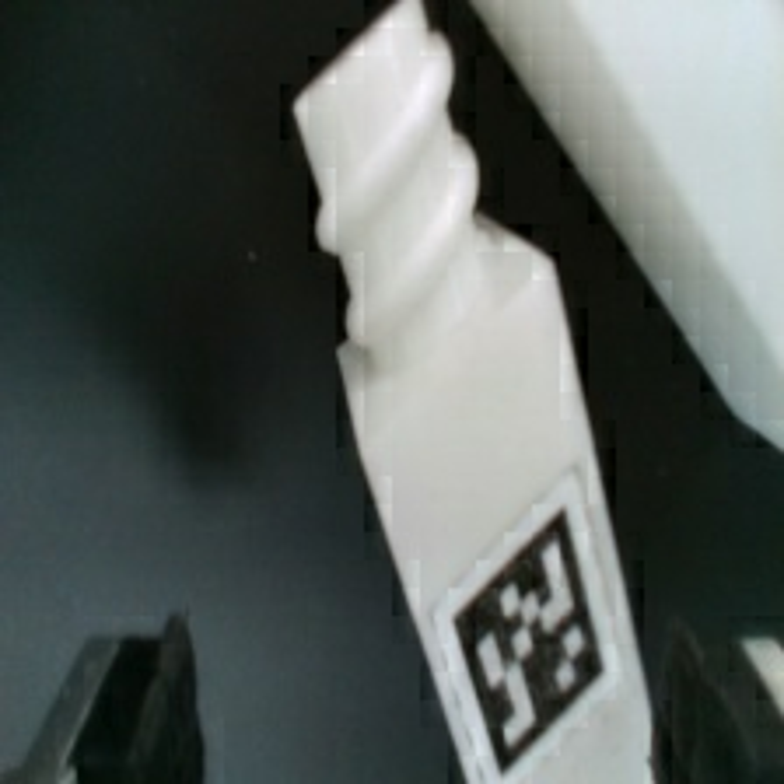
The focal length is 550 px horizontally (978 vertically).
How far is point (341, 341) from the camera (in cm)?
10.3
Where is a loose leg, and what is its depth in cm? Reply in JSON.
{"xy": [449, 386], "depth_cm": 8.0}
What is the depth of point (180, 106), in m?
0.090
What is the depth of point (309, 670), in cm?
11.3
